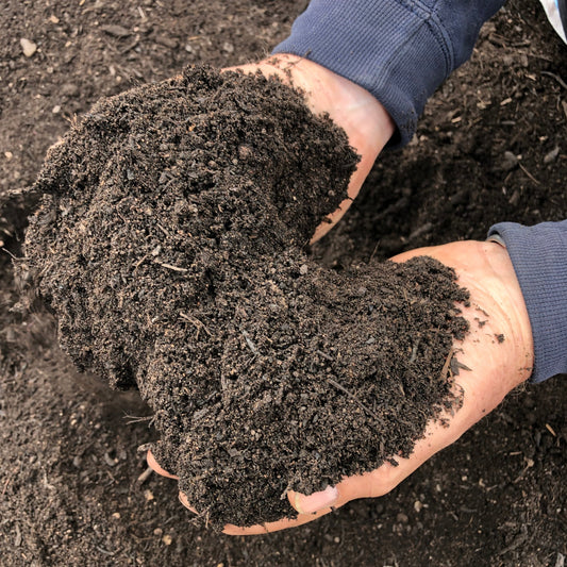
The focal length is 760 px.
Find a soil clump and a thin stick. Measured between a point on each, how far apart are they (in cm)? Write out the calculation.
Soil clump: at (236, 293), depth ≈ 33.1 cm
Thin stick: at (447, 363), depth ≈ 34.7 cm
Difference across the image ≈ 10.1 cm
Depth difference = 34.7 - 33.1 = 1.6 cm
Straight-line distance = sqrt(difference across the image^2 + depth difference^2) = sqrt(10.1^2 + 1.6^2) = 10.2 cm
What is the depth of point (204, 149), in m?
0.335
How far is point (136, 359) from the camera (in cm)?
34.5
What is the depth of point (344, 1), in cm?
41.0
